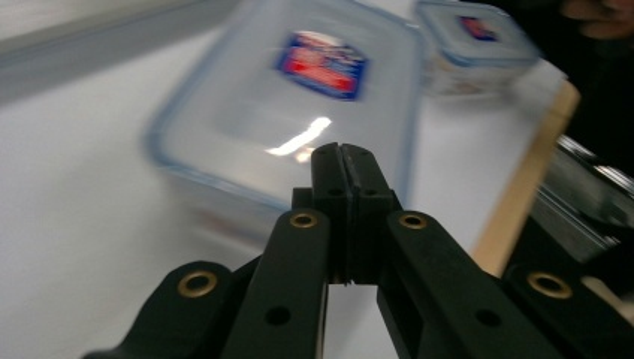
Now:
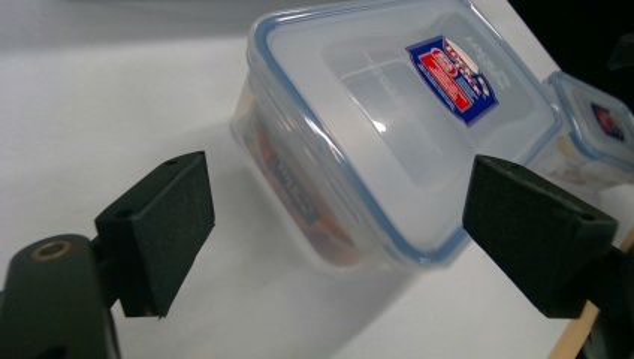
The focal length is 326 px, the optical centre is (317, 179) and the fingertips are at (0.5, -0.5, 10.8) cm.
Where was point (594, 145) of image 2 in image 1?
[465, 54]
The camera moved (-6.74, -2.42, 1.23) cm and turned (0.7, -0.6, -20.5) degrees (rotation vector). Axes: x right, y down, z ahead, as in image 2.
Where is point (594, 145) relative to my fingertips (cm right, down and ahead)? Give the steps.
Match in image 1: (465, 54)
Lens distortion: small
Without the rotation = (465, 54) rotated by (-0.7, 0.6, 20.5) degrees = (502, 118)
Parallax in x = 502 - 594 = -92 px
Pixels from centre = 502 - 317 = 185 px
Depth = (focal length × move right - pixels from centre × move ahead) / parallax = (326 × (-6.74) - 185 × 1.23) / (-92) = (-2197.24 - 227.55) / (-92) = -2424.79 / (-92) = 26.4 cm
Right of the camera ≈ 22.7 cm
Down from the camera ≈ -2.8 cm
From the fingertips = (right, down, depth) - fingertips = (22.7, -2.8, 26.4) - (0.5, -0.5, 10.8) = (22.2, -2.3, 15.6) cm
Between the fingers? no
